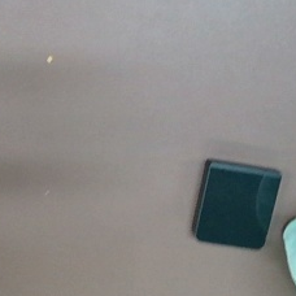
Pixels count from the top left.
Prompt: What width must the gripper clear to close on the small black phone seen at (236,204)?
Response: 7.7 cm.

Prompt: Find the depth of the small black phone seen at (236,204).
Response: 49.5 cm.

